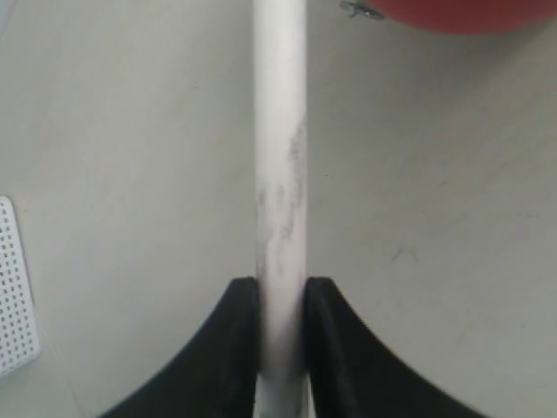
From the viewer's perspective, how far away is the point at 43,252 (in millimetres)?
482

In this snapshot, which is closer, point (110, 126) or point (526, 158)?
point (526, 158)

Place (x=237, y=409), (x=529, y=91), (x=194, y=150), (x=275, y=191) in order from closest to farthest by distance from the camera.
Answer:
(x=237, y=409), (x=275, y=191), (x=529, y=91), (x=194, y=150)

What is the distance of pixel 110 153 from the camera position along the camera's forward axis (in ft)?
1.268

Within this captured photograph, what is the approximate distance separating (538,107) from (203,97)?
0.205 meters

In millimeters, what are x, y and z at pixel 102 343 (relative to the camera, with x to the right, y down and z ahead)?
(-169, 129, 446)

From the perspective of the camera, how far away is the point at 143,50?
34.1 cm

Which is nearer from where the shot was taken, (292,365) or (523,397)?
(292,365)

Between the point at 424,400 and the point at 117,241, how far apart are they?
373mm

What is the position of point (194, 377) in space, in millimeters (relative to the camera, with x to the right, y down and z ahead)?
(-13, 27, 74)

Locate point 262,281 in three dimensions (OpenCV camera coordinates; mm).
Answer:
(-4, 17, 108)

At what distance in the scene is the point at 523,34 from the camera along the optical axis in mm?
201

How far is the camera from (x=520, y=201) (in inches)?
8.47

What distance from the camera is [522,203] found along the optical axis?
0.705 feet

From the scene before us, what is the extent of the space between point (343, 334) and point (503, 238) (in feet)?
0.543

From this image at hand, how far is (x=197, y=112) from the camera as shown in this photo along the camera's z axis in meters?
0.321

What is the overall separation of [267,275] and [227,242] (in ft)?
0.737

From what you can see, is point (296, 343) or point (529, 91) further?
point (529, 91)

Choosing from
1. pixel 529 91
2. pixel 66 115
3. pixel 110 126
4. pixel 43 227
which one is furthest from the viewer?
pixel 43 227

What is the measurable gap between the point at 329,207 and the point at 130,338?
24.6 centimetres

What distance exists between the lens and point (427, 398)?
0.068 meters

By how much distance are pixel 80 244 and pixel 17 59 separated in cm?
19.3

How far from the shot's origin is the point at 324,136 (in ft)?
0.875
